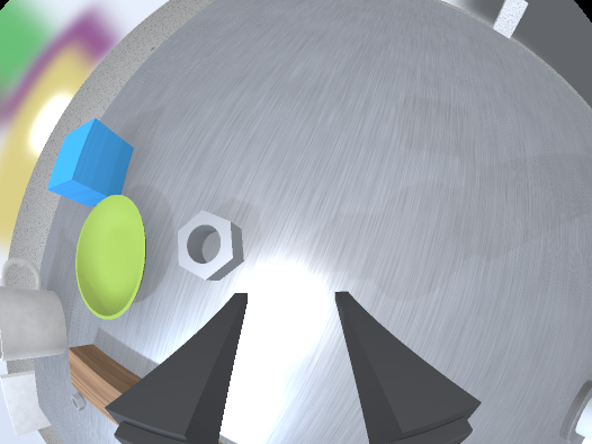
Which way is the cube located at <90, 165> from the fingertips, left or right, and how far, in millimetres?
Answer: 171 millimetres left
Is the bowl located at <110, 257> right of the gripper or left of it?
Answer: Left
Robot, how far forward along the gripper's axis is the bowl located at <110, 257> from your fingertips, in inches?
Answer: Approximately 1.7 inches
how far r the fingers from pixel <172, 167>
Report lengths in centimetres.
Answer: Approximately 14.7 centimetres
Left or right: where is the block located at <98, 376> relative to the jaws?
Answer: Left
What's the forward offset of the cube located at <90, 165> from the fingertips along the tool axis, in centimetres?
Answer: Approximately 3.9 centimetres
